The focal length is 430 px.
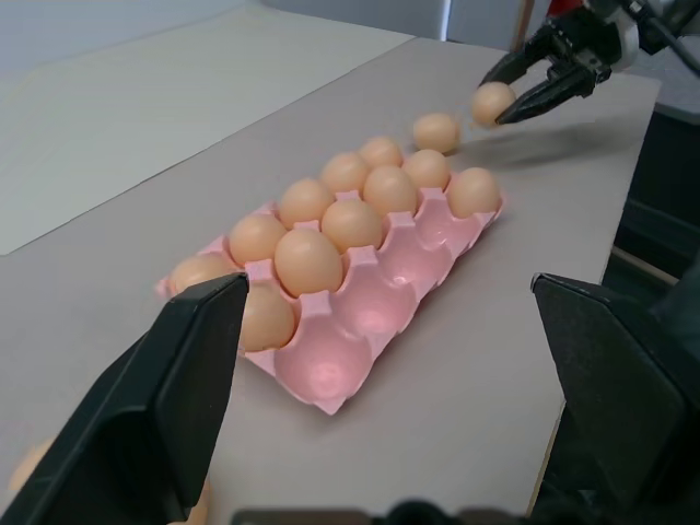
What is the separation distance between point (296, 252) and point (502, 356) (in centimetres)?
12.9

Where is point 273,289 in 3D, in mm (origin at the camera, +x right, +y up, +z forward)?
(-42, -14, 236)

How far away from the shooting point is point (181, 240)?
1.027 feet

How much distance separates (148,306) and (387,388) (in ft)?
0.51

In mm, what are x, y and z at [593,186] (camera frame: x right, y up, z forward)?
(210, 67, 368)

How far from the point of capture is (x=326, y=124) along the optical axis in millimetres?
461

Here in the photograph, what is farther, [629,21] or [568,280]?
[629,21]

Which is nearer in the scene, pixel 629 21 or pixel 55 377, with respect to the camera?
pixel 55 377

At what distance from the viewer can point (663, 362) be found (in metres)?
0.06

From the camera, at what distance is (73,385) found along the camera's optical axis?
0.733ft

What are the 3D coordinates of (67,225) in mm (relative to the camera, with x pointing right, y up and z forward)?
(-214, 29, 323)

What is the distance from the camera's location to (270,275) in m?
0.24

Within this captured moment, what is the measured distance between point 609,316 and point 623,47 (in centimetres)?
35.5

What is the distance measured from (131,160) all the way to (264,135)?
12.8 centimetres

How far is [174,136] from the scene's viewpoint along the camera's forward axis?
1.427 ft

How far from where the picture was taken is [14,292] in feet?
0.89

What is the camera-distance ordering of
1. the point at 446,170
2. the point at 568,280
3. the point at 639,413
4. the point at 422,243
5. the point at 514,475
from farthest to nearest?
the point at 446,170 → the point at 422,243 → the point at 514,475 → the point at 568,280 → the point at 639,413

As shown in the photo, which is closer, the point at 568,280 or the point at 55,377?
the point at 568,280

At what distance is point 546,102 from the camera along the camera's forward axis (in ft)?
1.17

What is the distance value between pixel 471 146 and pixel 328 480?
1.123ft

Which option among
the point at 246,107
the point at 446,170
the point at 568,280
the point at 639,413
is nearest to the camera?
the point at 639,413

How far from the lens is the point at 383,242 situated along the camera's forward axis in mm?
278

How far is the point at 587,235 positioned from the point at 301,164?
24.5cm
